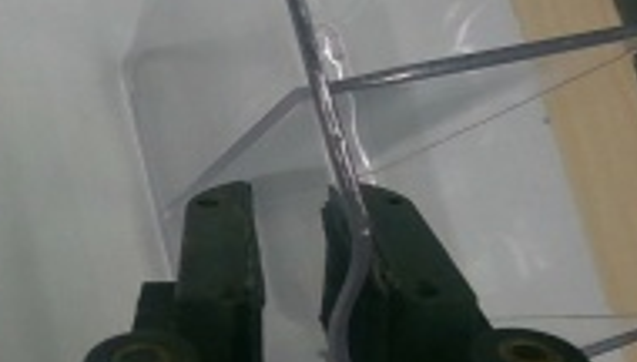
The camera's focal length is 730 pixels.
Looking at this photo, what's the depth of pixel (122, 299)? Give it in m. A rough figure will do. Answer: Around 0.16 m.
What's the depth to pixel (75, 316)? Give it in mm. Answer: The depth is 154 mm.
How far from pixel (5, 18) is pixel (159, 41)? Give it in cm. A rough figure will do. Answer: approx 4 cm
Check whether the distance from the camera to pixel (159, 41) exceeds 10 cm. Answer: yes
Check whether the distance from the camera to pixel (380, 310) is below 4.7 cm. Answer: no
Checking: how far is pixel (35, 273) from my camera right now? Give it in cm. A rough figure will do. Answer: That's 15 cm.
